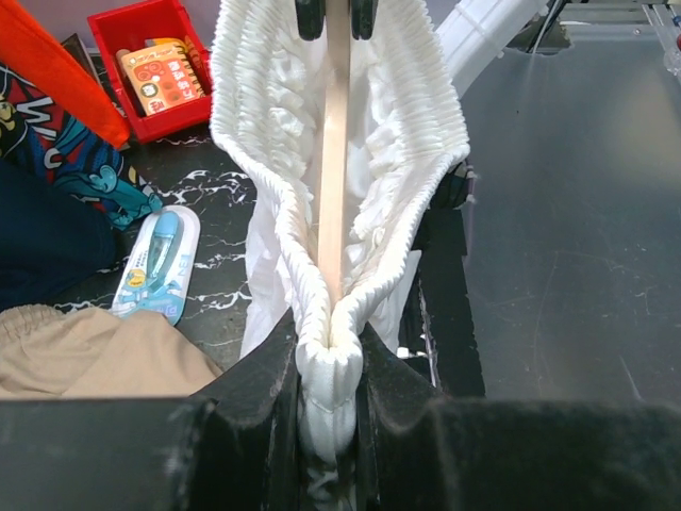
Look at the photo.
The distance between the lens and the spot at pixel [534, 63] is 0.708 m.
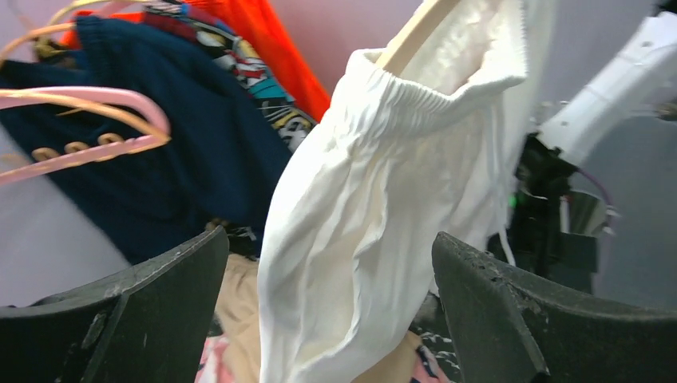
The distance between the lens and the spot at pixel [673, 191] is 0.558 m.
